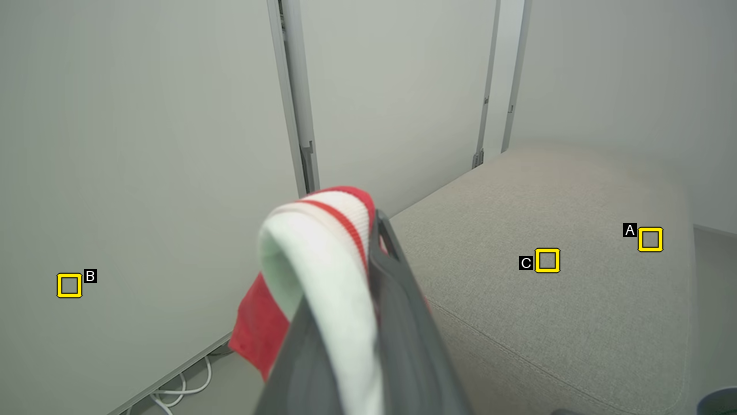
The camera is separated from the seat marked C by 18.9 in.
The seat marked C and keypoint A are 9.5 in apart.
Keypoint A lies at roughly 20.6 in from the camera.
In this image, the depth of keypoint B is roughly 17.9 in.
